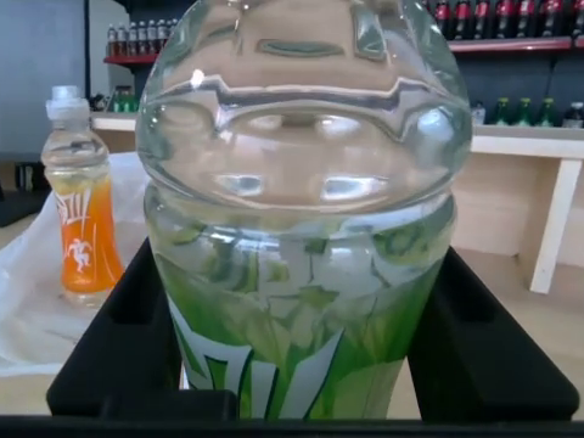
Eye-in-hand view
Of the spot at 68,174 and the spot at 23,385, the one sitting further away is the spot at 68,174.
In the depth comparison of the spot at 529,164 and the spot at 86,285, the closer one is the spot at 86,285.
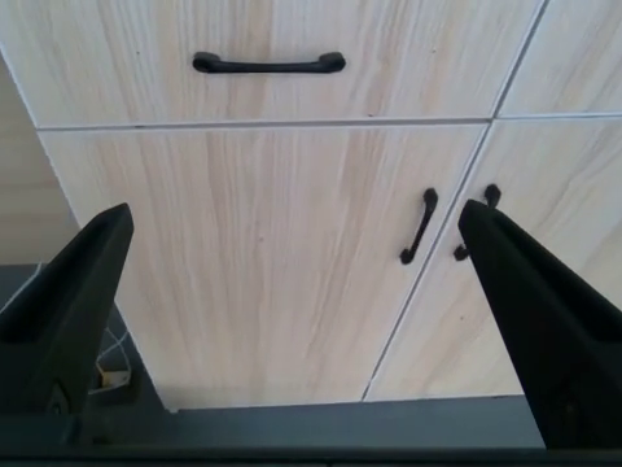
Of the cabinet doors at 244,234 and the spot at 47,27, the one sitting further away is the cabinet doors at 244,234.
In the depth comparison of the spot at 555,119 and the spot at 537,191, the closer one is the spot at 555,119.
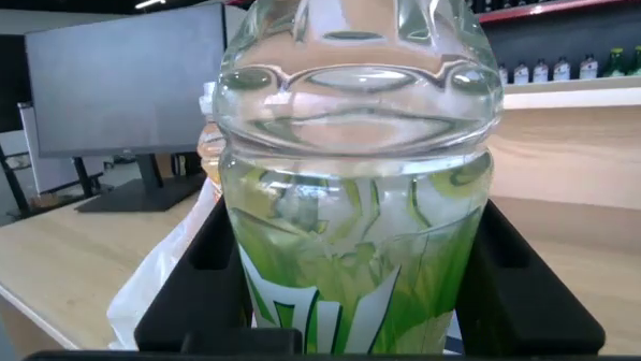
Of the spot at 533,205 and the spot at 122,147, the one sitting further away is the spot at 122,147.
In the depth comparison of the spot at 518,152 and the spot at 135,144, the closer one is the spot at 518,152.
